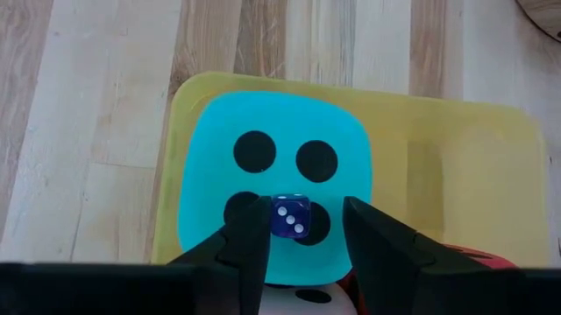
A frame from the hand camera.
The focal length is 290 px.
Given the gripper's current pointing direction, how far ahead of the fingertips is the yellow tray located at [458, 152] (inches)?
4.1 in.
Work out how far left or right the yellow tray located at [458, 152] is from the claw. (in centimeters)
Right 12.1 cm.
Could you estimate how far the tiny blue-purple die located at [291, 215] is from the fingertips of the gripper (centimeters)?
1.0 cm.
